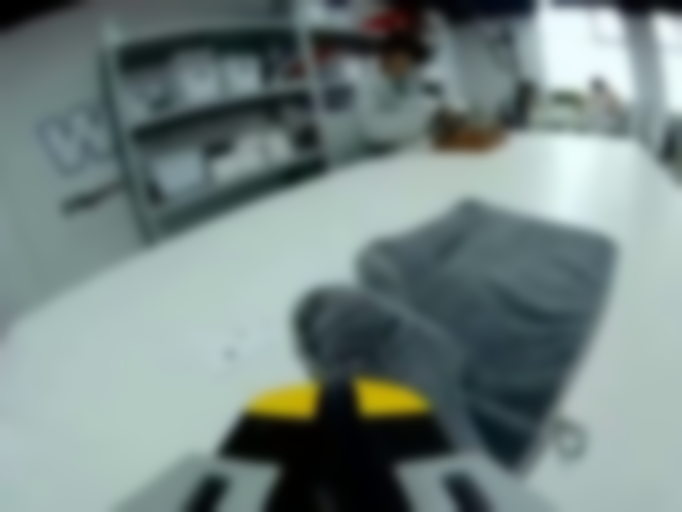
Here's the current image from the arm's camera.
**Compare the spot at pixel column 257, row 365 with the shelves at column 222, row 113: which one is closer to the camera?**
spot at pixel column 257, row 365

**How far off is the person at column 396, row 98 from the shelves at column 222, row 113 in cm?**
171.6

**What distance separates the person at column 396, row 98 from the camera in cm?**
136.4

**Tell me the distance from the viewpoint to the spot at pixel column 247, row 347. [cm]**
32.9

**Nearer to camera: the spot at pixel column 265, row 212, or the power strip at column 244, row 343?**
power strip at column 244, row 343

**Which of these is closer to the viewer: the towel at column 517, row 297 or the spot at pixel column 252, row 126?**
towel at column 517, row 297

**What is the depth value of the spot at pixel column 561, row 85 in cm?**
384.2

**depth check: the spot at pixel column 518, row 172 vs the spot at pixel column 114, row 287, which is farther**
spot at pixel column 518, row 172

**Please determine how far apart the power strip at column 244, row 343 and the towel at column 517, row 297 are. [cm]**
30.5

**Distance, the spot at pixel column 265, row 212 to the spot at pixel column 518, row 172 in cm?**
71.6

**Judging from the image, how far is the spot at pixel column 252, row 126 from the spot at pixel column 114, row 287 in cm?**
243.8

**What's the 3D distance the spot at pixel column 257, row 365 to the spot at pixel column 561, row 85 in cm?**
611.7

